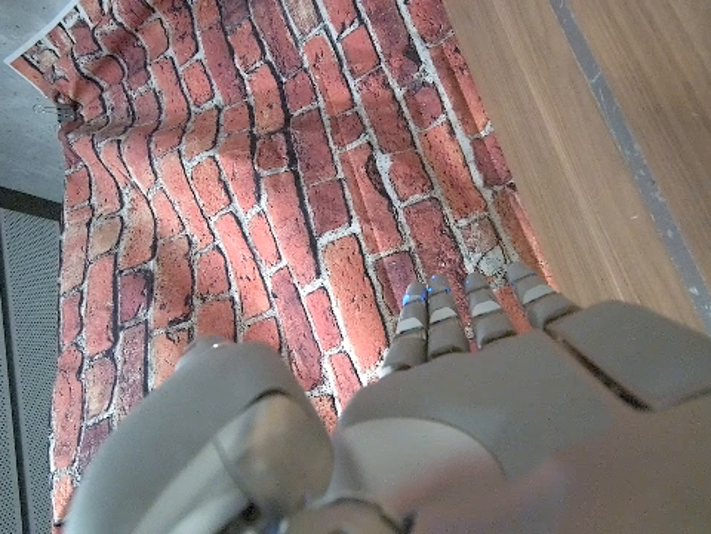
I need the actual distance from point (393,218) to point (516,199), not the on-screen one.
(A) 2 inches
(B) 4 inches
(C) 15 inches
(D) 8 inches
D

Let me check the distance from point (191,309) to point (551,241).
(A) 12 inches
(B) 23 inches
B

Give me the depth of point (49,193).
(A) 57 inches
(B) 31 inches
A

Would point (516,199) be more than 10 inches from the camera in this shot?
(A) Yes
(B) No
A

